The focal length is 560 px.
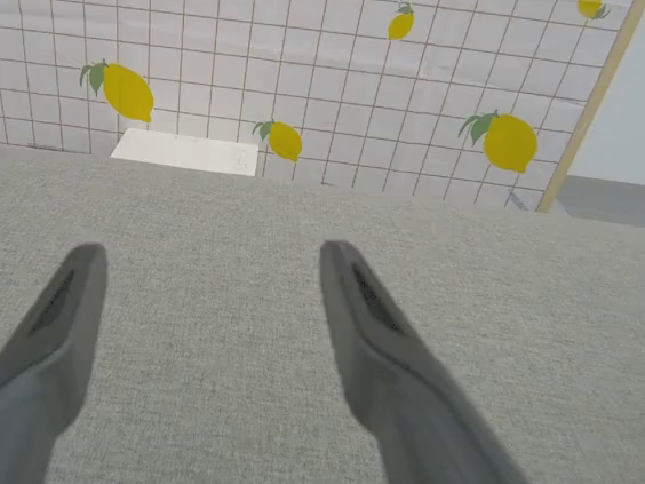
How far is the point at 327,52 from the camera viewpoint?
829 mm

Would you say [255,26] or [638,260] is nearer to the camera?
[638,260]

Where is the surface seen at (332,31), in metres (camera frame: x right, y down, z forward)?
(0.013, -0.302, 0.811)

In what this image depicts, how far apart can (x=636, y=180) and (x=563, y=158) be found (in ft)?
1.099

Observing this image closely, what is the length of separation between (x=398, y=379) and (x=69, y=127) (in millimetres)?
921

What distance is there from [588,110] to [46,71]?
823mm

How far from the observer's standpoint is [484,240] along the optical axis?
1.232ft

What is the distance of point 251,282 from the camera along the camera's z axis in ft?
0.954

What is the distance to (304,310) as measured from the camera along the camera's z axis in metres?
0.280

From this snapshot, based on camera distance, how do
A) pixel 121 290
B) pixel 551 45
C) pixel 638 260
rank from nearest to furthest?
pixel 121 290
pixel 638 260
pixel 551 45

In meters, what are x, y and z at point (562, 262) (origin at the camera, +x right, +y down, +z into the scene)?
(0.138, 0.011, 0.369)

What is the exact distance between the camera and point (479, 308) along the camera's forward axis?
312 millimetres

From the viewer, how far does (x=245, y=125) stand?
0.888 m

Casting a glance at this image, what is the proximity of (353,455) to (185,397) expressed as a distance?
0.222 ft

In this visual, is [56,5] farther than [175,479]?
Yes

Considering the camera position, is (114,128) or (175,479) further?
(114,128)

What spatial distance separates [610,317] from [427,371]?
27.3 cm

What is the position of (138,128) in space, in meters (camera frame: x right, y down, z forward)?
(-0.300, -0.189, 0.881)

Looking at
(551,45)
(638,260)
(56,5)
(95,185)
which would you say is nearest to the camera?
(95,185)

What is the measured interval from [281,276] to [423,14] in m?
0.629

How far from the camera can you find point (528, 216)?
418 millimetres

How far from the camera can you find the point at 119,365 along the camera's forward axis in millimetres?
228

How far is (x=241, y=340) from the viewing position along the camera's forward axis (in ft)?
0.834
